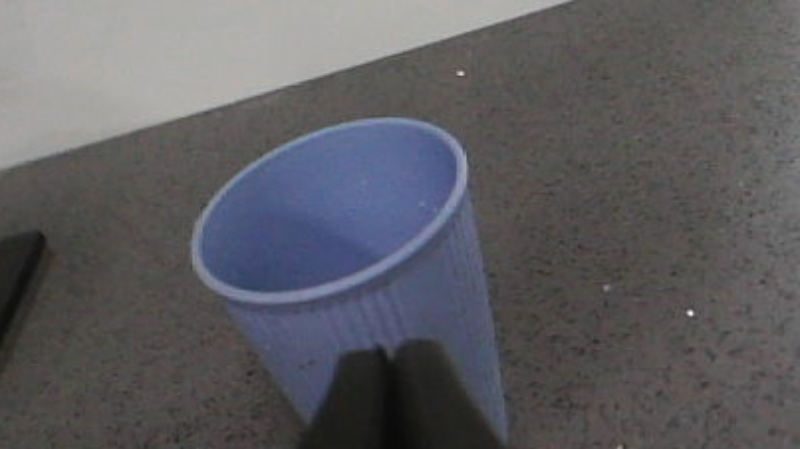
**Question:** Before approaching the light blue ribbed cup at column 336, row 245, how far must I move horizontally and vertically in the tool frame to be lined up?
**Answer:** left by 17 millimeters, then down by 69 millimeters

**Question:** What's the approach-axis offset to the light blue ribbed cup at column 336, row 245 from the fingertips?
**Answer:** 189 millimeters

